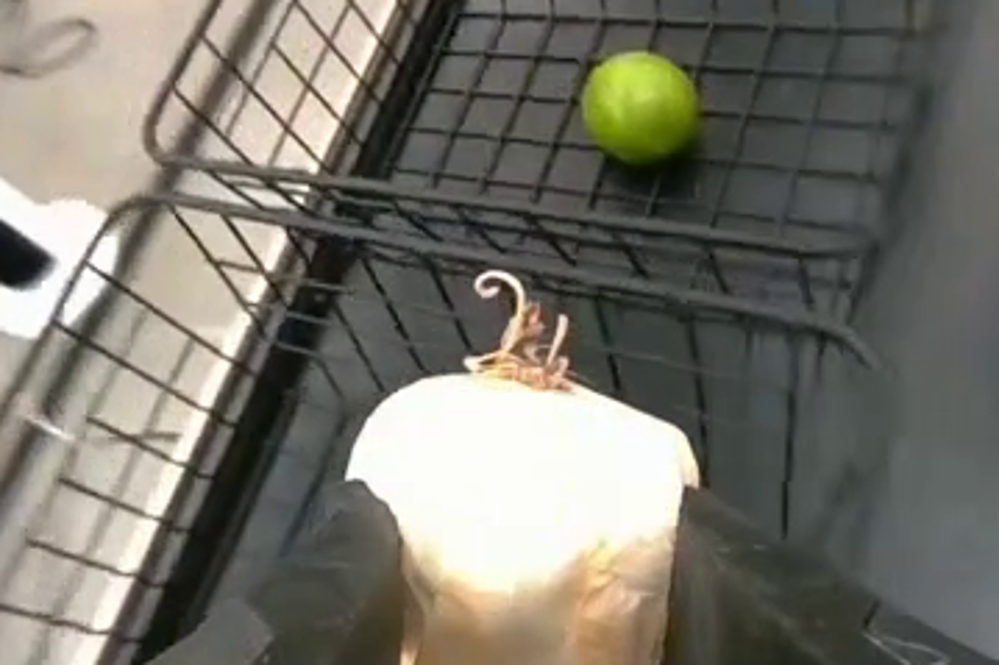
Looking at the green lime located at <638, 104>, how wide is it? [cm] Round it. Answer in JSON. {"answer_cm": 5}
